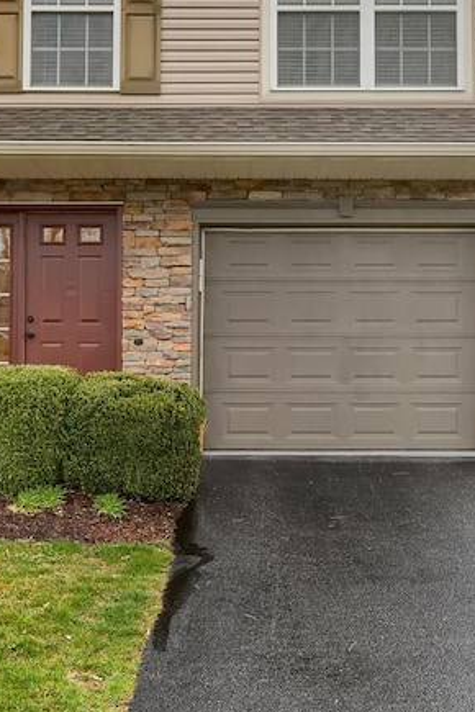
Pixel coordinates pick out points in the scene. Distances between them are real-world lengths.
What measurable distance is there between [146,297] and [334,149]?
2.36m

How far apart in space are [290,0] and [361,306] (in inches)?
125

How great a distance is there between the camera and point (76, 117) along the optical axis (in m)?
9.01

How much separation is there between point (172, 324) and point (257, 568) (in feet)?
13.0

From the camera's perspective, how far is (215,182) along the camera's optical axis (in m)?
9.16

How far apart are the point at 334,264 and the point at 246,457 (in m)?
2.11

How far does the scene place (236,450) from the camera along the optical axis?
30.8 ft

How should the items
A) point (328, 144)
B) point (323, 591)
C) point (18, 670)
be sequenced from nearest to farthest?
point (18, 670), point (323, 591), point (328, 144)

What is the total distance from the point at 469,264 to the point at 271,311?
80.6 inches

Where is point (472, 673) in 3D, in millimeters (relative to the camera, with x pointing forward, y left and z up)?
(4085, -1013, -1360)

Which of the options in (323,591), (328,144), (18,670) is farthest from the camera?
(328,144)

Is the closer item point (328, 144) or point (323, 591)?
point (323, 591)

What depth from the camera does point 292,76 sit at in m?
9.28

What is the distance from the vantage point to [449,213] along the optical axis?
909cm

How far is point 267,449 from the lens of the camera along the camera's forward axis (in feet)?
30.8

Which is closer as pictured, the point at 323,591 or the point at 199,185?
the point at 323,591

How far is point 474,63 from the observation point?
360 inches

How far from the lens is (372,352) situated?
9.33 m

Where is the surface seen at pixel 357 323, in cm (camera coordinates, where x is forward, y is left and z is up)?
(934, -121, 34)

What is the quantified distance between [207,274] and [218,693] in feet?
19.4

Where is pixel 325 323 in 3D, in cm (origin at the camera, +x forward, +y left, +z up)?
(936, -88, 34)

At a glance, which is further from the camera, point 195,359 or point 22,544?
point 195,359

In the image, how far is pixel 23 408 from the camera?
700cm
